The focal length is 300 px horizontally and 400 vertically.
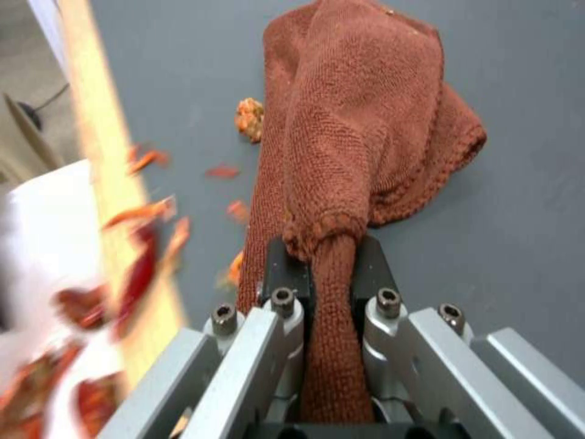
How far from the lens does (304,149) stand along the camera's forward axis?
0.390 feet

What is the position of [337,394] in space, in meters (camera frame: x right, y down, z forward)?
(0.014, 0.041, 0.094)

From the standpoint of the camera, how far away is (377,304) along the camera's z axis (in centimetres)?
8.9

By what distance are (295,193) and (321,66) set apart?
0.188 ft

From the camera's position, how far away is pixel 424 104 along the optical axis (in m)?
0.15

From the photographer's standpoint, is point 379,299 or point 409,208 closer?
point 379,299

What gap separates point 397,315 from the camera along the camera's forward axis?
8.8 cm

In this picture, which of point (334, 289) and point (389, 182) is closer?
point (334, 289)

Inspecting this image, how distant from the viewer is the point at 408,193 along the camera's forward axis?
0.510 feet

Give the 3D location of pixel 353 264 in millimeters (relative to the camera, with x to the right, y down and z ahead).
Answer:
(21, 12, 105)

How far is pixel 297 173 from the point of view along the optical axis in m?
0.12

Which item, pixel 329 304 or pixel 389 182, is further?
pixel 389 182

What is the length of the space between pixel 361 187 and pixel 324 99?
37 millimetres

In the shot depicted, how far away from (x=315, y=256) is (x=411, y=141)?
7.7 cm

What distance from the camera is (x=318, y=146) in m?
0.12

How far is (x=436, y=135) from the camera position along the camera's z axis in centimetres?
16.0

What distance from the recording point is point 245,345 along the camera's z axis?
0.07 meters

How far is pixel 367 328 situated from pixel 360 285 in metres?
0.01

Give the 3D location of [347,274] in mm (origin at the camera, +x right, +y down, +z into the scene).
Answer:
(18, 14, 102)

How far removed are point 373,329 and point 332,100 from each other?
0.08 metres
